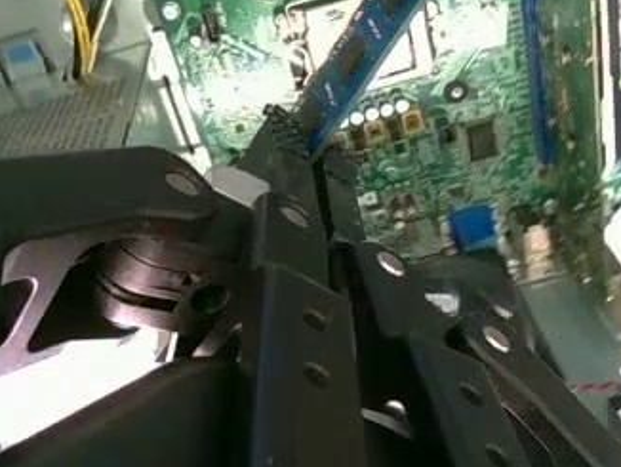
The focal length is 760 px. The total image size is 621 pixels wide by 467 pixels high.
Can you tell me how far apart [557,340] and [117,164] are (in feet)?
0.93

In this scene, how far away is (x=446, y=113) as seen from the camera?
14.74 inches

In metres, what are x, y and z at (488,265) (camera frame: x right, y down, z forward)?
(0.079, 0.014, 0.347)

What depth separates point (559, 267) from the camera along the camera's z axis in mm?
386

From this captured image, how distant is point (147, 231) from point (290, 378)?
3.4 centimetres

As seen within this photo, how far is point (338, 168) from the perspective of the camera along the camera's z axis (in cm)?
15.4

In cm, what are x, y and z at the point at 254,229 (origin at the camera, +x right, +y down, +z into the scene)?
(-0.9, -0.1, 11.4)

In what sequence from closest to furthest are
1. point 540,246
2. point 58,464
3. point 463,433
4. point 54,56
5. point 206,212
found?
point 58,464, point 463,433, point 206,212, point 54,56, point 540,246

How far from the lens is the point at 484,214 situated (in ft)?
1.31

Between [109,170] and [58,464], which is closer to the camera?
[58,464]

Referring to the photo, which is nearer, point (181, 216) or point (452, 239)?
point (181, 216)

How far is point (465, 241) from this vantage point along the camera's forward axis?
15.80 inches

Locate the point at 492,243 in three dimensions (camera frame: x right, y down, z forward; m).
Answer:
(0.091, 0.005, 0.391)

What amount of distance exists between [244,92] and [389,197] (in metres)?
0.10

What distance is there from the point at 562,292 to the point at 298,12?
0.600ft

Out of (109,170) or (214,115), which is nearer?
(109,170)

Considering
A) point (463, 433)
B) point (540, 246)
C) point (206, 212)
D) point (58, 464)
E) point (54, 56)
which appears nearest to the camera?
point (58, 464)

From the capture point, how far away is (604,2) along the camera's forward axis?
27.7 centimetres

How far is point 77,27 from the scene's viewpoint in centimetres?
31.2

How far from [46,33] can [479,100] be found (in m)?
0.21

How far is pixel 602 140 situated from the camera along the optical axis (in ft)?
1.00

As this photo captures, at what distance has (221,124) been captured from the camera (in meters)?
0.37

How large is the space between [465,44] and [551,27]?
4.3 cm
